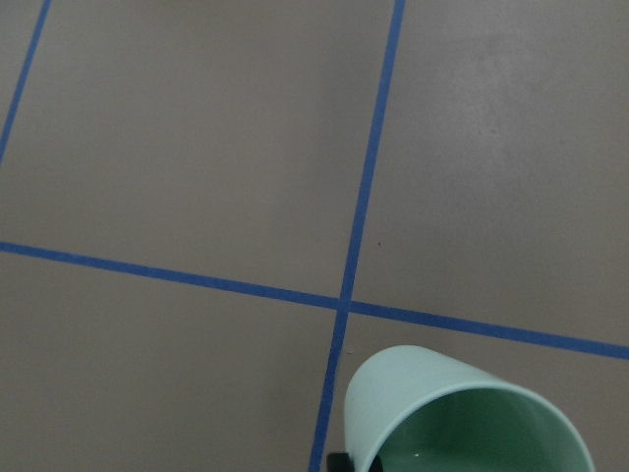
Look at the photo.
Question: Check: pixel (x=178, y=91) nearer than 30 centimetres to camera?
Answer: no

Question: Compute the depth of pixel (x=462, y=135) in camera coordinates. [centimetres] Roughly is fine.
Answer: 38

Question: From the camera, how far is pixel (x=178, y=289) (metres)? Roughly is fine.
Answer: 0.39

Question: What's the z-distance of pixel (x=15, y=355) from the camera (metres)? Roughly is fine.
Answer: 0.41

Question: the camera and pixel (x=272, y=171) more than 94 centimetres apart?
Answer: no

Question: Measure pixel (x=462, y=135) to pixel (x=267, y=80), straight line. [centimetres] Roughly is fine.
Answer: 18

